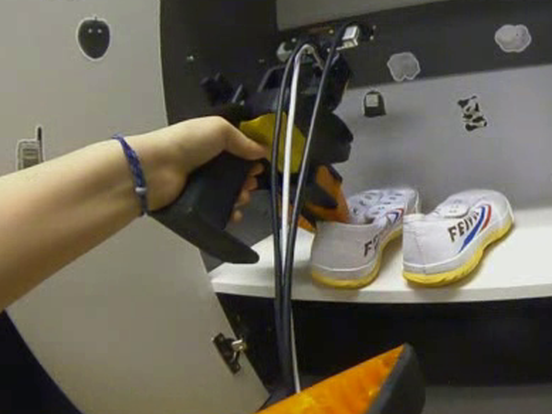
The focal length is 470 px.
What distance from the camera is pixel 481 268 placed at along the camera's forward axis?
414 mm

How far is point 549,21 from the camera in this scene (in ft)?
1.609

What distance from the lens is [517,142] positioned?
0.572m

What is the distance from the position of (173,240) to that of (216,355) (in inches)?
6.17

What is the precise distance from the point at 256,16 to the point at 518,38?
16.07 inches

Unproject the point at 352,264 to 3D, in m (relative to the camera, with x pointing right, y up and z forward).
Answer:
(0.073, -0.063, 0.443)

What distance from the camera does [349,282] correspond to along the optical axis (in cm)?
44.4

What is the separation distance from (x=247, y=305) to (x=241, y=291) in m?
0.092

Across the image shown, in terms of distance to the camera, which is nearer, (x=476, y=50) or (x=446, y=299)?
(x=446, y=299)

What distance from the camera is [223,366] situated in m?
0.531

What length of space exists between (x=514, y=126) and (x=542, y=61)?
117 millimetres

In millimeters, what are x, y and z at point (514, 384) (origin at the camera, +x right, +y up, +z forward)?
(252, -257, 459)

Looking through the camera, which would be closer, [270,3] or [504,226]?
[504,226]

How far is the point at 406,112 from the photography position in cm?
64.4

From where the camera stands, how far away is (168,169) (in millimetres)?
310

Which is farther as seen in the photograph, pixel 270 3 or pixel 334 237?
pixel 270 3

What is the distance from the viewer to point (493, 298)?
0.373 m

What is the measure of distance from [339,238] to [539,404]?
0.306m

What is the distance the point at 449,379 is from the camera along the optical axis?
51.9 centimetres

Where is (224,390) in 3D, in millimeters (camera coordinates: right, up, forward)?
(-91, -246, 520)

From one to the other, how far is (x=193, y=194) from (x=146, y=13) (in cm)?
27.9
